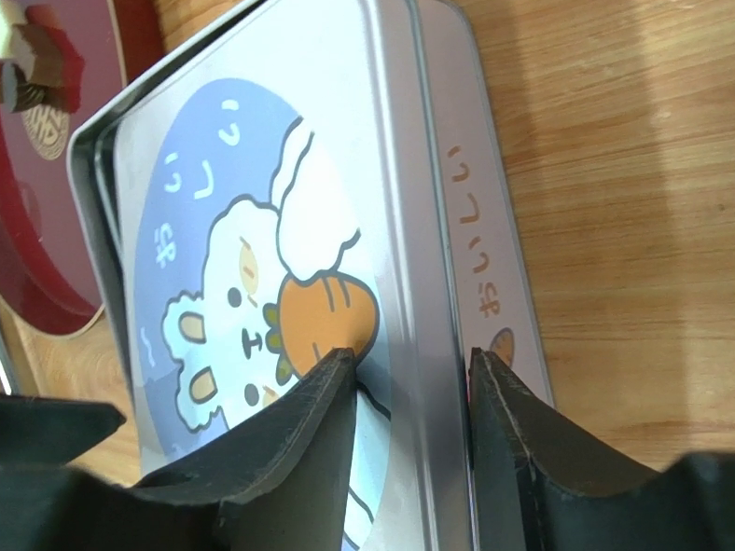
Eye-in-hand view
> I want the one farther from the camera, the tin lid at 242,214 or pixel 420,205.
tin lid at 242,214
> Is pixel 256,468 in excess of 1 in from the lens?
Yes
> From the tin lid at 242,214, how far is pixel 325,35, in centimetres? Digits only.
6.1
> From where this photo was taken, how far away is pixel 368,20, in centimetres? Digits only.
14.4
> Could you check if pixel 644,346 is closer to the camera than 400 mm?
Yes
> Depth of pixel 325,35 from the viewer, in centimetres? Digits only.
15.3
